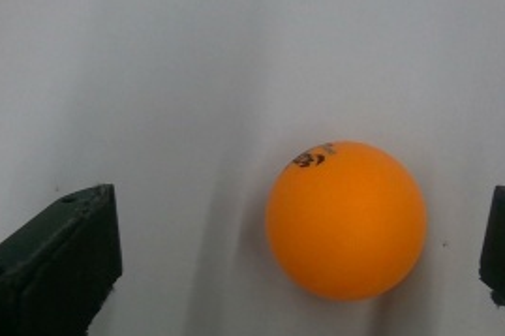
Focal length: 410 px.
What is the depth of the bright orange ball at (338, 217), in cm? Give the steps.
Actual size ≈ 3.9 cm
Edge pixels: (278, 177), (411, 265)
Size in pixels = √((411 − 278)² + (265 − 177)²) = 159 px
Depth = focal length × actual size / size in pixels = 410 × 3.9 / 159 = 10.1 cm
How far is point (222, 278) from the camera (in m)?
0.130
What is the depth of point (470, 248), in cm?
12.3
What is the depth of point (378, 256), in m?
0.093
